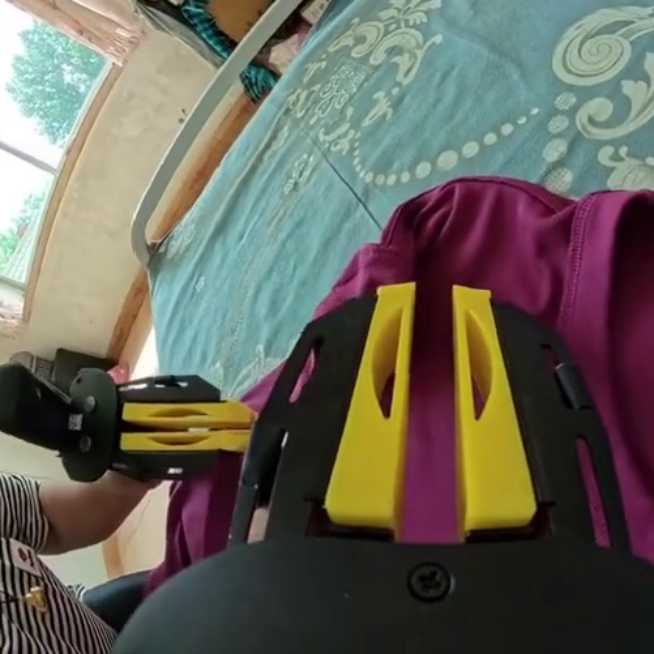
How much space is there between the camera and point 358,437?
0.075 meters

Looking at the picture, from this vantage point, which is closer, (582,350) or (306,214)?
(582,350)

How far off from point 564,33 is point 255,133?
1.662ft

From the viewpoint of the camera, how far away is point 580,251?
15.6 cm

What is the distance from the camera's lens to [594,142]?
0.562 feet

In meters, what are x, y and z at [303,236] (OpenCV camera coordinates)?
(-0.027, -0.094, 0.388)

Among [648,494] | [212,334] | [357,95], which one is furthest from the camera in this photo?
[212,334]

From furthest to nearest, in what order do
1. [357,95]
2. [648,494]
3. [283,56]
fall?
[283,56] → [357,95] → [648,494]

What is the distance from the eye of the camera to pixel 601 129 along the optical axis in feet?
0.552

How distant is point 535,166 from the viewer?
203 mm

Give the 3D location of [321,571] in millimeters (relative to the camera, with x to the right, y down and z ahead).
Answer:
(-3, 37, 50)

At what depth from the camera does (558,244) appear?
168 mm

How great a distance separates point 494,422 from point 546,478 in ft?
0.055

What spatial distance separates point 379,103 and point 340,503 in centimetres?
40.2

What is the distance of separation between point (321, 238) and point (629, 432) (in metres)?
0.310

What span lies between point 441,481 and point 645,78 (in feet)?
0.987

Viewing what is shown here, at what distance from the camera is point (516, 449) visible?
0.065m

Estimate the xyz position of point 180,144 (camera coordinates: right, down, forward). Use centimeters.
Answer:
(-29.1, -32.8, 63.1)

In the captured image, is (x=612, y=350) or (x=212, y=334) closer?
(x=612, y=350)

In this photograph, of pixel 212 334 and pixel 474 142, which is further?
pixel 212 334

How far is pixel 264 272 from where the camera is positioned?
0.428 m

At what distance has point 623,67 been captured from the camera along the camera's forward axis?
6.15 inches

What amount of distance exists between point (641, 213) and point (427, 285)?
0.140 m
